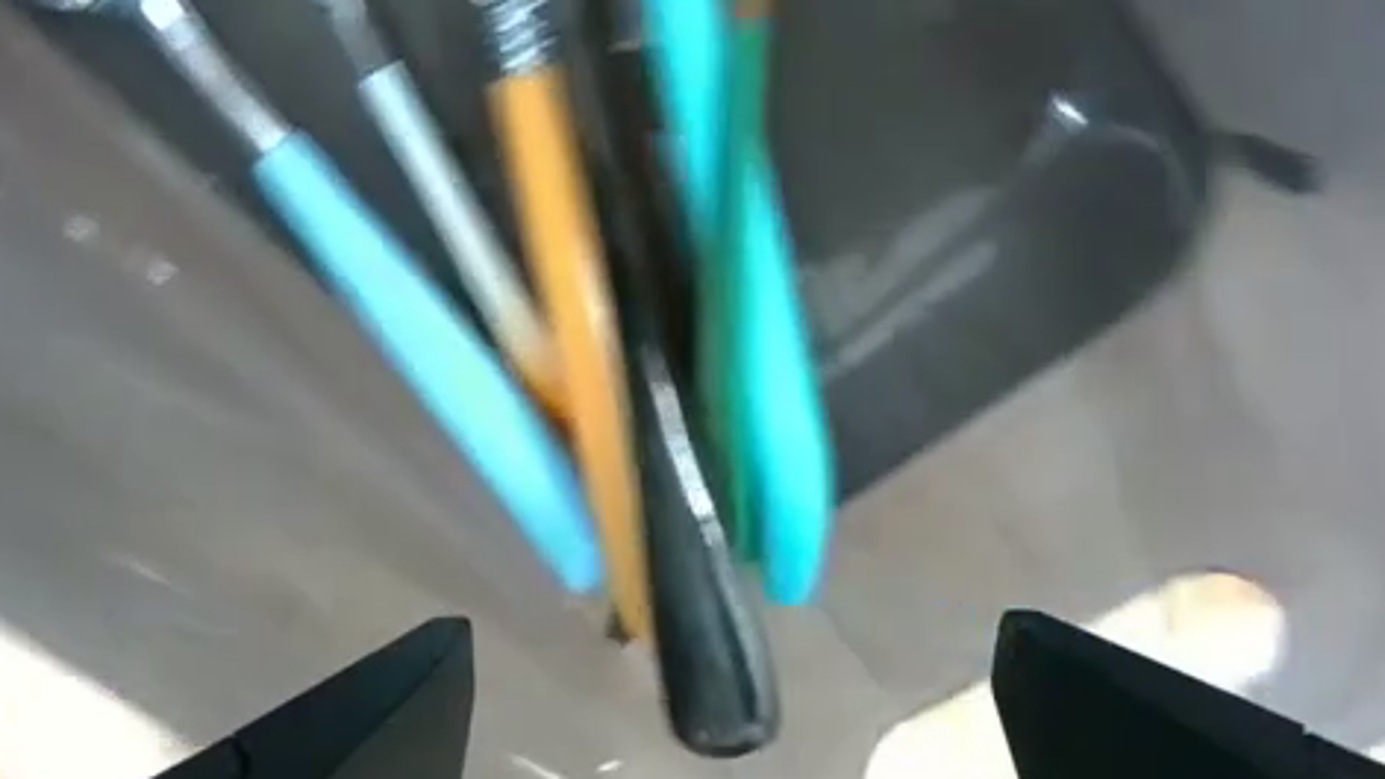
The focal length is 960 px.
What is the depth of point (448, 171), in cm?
14.7
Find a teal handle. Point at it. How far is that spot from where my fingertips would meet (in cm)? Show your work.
Where the fingertips would meet: at (737, 651), depth ≈ 11.0 cm
Teal handle: at (427, 342), depth ≈ 15.6 cm
Forward = object depth − fingertip depth = 15.6 − 11.0 = 4.6 cm
Right of the fingertips ≈ -4.6 cm
Down from the fingertips ≈ -4.2 cm
Distance = √(forward² + right² + down²) = √(4.6² + (-4.6)² + (-4.2)²) = 7.7 cm
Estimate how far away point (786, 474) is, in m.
0.15
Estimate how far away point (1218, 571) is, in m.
0.18
